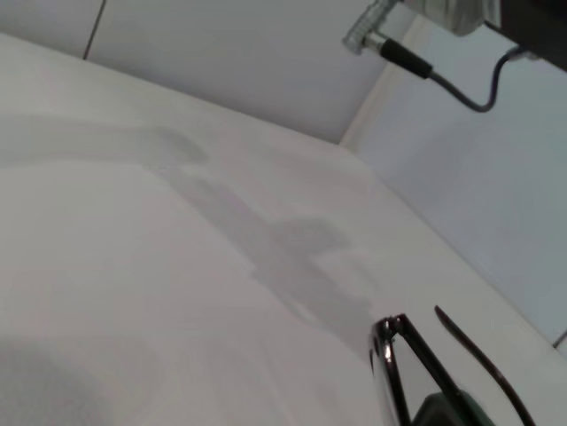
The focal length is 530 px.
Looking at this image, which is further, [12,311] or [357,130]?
[357,130]

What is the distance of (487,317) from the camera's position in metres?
0.530

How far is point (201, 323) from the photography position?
0.306m

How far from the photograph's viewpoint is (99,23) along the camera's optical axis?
1.698 ft

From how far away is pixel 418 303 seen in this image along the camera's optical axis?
47.5 cm

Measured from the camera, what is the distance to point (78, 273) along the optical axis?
289 millimetres

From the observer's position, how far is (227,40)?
59.1 cm

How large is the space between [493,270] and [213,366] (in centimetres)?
42.1

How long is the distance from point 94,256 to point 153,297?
0.041 metres

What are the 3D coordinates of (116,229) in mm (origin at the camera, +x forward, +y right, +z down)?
(339, -109, 9)

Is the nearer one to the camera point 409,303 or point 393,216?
point 409,303

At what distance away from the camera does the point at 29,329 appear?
24.4cm

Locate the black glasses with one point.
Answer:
[404, 369]

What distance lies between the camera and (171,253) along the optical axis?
1.137ft

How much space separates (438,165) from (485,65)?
0.127m

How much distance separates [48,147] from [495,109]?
480 millimetres

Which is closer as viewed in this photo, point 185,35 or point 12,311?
point 12,311

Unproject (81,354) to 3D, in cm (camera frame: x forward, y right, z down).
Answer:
(24.7, -9.5, 6.4)
